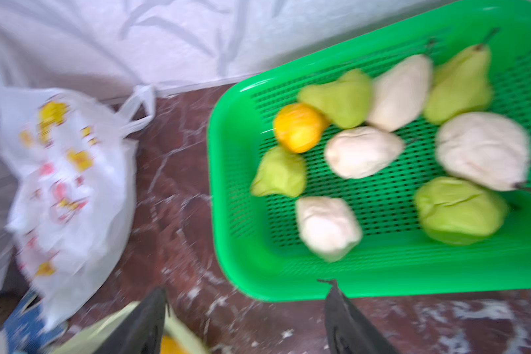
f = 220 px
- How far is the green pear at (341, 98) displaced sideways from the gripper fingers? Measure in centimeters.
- 11.8 cm right
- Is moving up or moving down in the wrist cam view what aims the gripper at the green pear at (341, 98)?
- up
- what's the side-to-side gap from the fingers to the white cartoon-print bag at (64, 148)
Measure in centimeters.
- 28.6 cm left
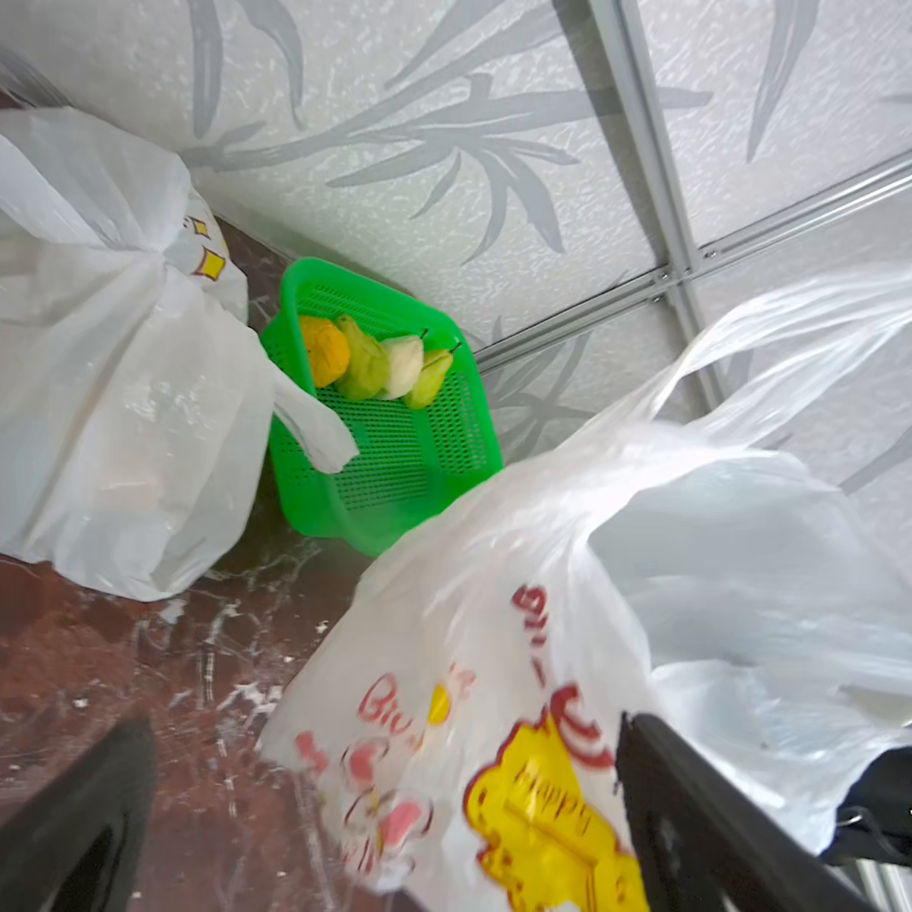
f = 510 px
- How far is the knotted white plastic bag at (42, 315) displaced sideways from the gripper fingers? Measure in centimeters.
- 16.7 cm left
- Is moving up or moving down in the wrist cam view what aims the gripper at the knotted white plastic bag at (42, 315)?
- up
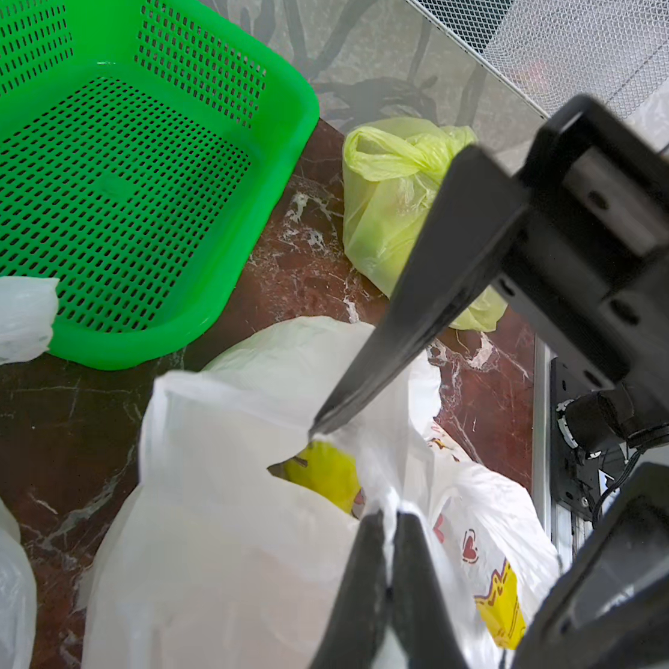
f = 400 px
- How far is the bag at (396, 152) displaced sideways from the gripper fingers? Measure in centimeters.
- 0.5 cm right
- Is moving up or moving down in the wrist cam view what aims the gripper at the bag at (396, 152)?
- up
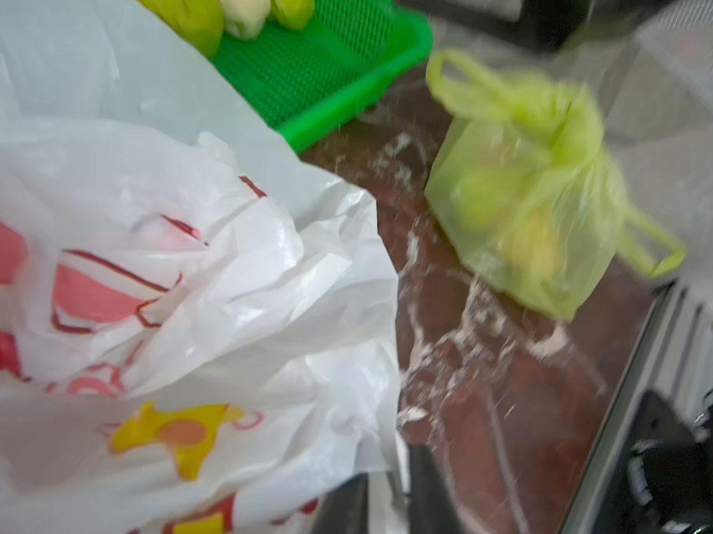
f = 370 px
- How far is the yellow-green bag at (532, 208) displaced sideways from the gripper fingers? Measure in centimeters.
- 14.1 cm right
